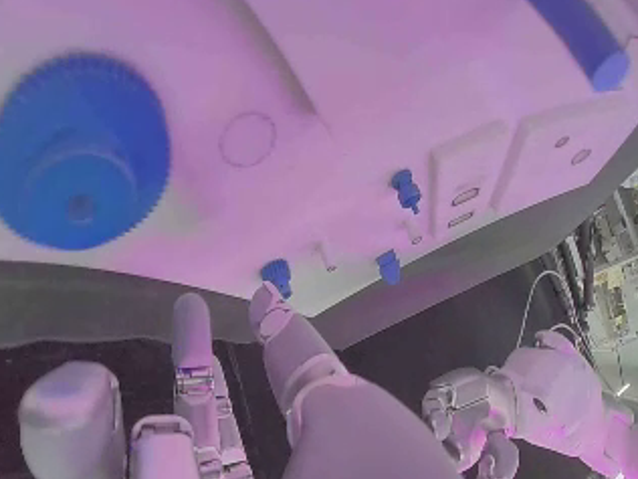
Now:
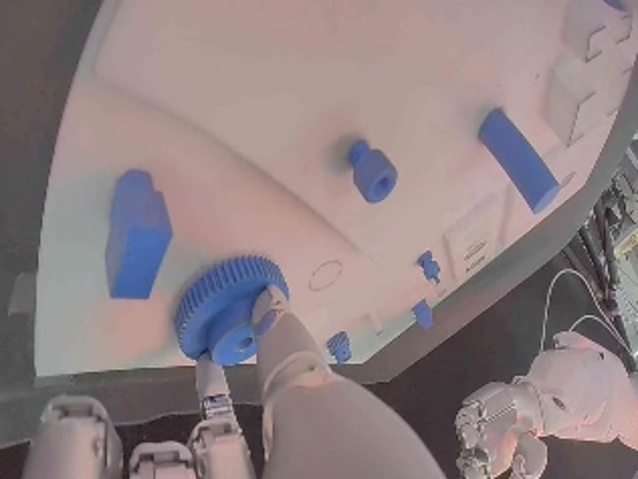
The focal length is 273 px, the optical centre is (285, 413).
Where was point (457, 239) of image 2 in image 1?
[448, 164]
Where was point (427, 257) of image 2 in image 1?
[404, 178]
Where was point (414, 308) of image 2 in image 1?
[380, 258]
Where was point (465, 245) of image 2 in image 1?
[455, 180]
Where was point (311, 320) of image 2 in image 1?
[234, 222]
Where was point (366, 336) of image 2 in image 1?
[314, 275]
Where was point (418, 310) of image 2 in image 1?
[384, 262]
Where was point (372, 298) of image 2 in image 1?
[326, 216]
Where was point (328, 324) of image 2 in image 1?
[260, 238]
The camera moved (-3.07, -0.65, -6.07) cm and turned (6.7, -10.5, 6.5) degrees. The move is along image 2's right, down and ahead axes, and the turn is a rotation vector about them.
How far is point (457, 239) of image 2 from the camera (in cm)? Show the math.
In image 1: (448, 164)
Lens distortion: too large to triangulate
Depth by eye ≈ 17.4 cm
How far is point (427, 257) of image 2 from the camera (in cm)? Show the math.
In image 1: (404, 178)
Lens distortion: too large to triangulate
Depth by eye ≈ 18.8 cm
